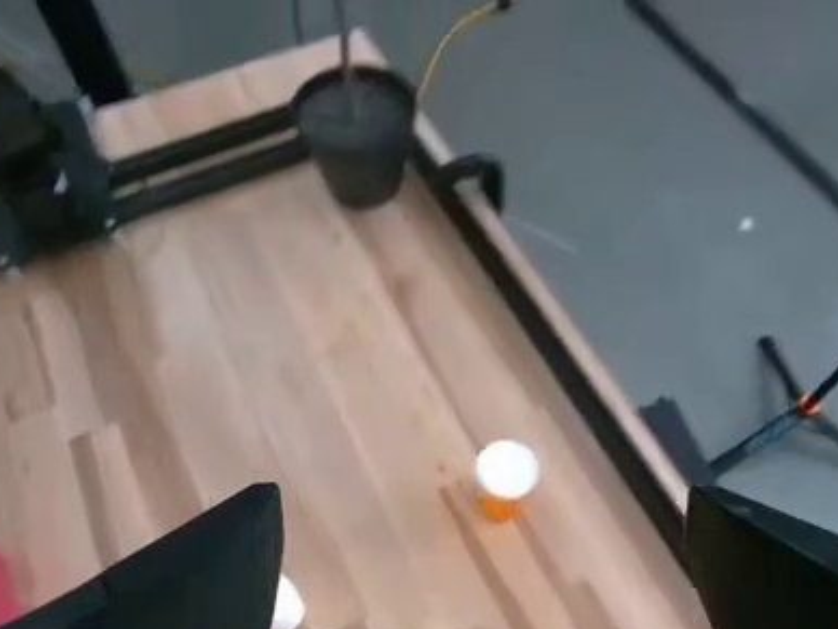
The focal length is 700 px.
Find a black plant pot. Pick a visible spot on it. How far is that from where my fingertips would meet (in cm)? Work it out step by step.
Where the fingertips would meet: pixel (498, 508), depth ~ 10.9 cm
Black plant pot: pixel (357, 111), depth ~ 67.4 cm
Forward = object depth - fingertip depth = 67.4 - 10.9 = 56.5 cm
Right of the fingertips ~ -8.0 cm
Down from the fingertips ~ -28.6 cm
Total distance = sqrt(forward**2 + right**2 + down**2) = sqrt(56.5**2 + (-8.0)**2 + (-28.6)**2) = 63.8 cm
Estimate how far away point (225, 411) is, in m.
0.614
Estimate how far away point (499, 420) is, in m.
0.607
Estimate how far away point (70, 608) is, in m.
0.067
